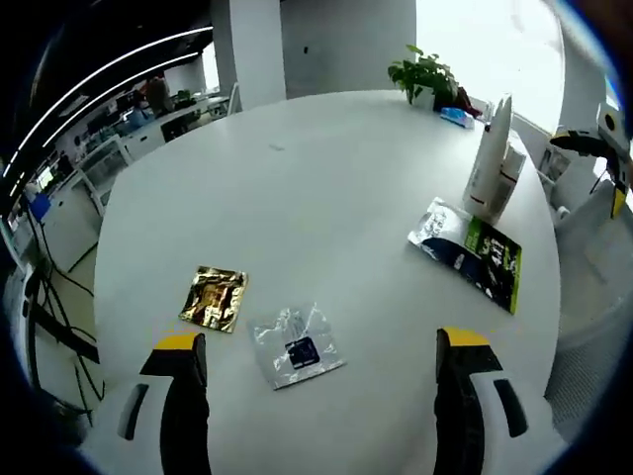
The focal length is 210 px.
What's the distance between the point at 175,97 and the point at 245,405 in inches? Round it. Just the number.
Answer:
142
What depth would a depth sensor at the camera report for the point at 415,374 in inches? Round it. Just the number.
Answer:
5
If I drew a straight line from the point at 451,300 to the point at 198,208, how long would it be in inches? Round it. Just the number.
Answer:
14
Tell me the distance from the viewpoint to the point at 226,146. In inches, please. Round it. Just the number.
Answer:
19
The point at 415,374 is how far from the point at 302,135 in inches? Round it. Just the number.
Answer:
21
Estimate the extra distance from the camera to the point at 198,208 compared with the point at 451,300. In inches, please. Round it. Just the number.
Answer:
5
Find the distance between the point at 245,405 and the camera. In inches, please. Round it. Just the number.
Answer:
5
